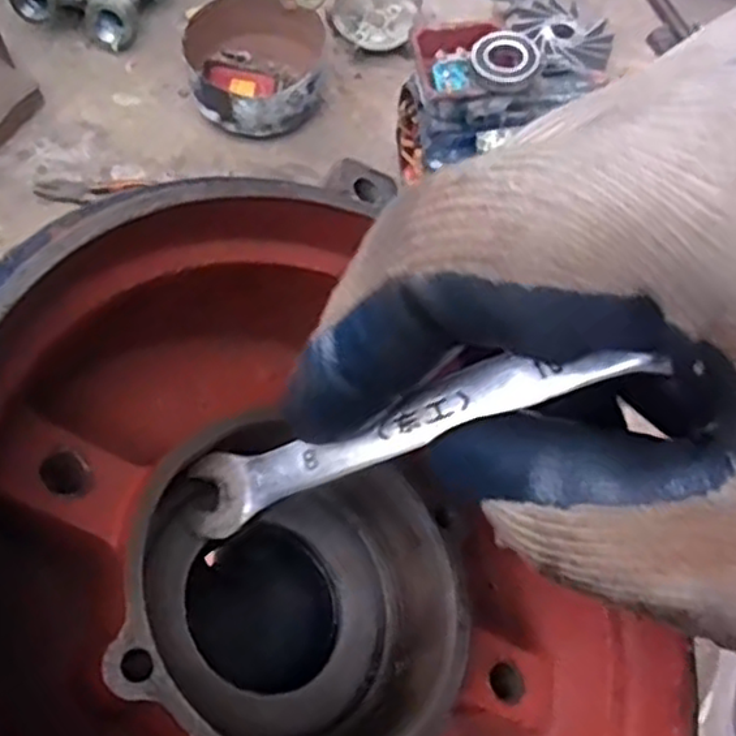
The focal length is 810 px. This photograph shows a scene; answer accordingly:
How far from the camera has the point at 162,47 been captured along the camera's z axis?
1.202m

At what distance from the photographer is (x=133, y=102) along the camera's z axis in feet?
3.801

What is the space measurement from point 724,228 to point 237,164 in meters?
1.083

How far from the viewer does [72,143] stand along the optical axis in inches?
44.10

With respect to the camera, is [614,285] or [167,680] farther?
[167,680]

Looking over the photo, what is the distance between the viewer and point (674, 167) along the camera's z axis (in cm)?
10.4

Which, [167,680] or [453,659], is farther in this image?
[453,659]

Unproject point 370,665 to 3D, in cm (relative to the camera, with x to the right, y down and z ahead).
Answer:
(0.1, 7.1, 18.9)

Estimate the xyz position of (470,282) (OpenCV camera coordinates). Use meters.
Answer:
(0.015, -0.012, 0.118)

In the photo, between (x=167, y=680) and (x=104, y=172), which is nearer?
(x=167, y=680)

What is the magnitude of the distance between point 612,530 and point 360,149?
1.096 metres

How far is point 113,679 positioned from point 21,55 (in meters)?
1.244

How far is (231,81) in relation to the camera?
1.148 metres

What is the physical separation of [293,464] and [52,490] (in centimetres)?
4.9

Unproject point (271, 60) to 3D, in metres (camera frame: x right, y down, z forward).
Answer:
(-0.140, -0.440, 1.189)

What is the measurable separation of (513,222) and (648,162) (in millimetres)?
18

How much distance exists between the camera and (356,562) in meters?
0.200

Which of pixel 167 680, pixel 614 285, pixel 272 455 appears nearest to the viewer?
pixel 614 285

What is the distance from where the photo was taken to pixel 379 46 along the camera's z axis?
1213mm

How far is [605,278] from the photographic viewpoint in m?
0.109

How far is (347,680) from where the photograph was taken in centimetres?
18.5

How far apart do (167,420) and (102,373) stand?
2.1 cm

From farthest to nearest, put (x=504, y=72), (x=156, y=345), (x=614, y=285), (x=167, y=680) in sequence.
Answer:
(x=504, y=72)
(x=156, y=345)
(x=167, y=680)
(x=614, y=285)
